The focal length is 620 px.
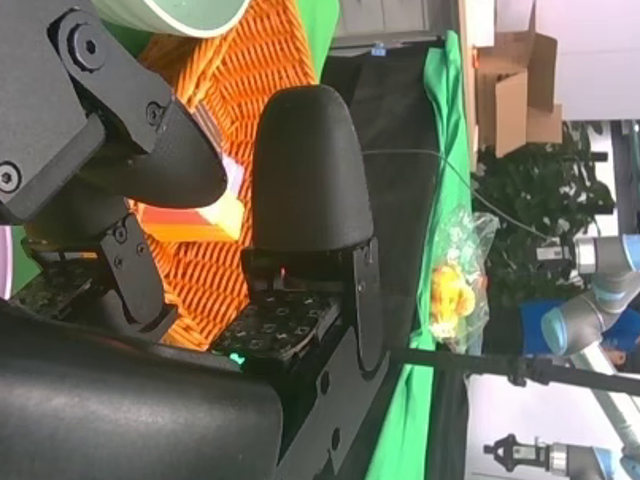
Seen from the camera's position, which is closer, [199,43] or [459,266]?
[199,43]

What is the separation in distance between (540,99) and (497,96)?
0.346 m

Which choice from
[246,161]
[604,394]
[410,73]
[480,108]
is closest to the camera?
[246,161]

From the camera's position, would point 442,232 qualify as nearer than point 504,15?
Yes

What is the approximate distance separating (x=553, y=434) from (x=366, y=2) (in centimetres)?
176.2

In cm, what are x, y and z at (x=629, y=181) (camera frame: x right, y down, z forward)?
(271.8, -50.9, 550.1)

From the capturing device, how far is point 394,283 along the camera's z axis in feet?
3.481

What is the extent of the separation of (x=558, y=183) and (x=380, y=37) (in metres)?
2.998

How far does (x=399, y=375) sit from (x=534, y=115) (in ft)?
7.155

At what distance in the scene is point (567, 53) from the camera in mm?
2869

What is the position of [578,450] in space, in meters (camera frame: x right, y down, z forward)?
(0.587, 0.478, 1.412)

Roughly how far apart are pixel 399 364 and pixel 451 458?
16.14 inches

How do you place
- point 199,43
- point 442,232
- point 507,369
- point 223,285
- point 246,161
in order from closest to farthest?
1. point 199,43
2. point 223,285
3. point 246,161
4. point 507,369
5. point 442,232

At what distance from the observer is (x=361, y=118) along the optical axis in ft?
4.344

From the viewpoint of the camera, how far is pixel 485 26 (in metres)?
2.475

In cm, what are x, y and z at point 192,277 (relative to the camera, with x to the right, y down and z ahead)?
(-9.5, 2.8, 46.1)

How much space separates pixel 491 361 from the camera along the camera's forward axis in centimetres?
90.1

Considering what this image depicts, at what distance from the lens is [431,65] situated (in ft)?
4.527

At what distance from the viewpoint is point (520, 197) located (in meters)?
5.081

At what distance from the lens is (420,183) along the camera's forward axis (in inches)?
46.93

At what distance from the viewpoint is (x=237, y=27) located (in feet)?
1.634

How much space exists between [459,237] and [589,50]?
213.7cm

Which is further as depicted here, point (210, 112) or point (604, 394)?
point (604, 394)
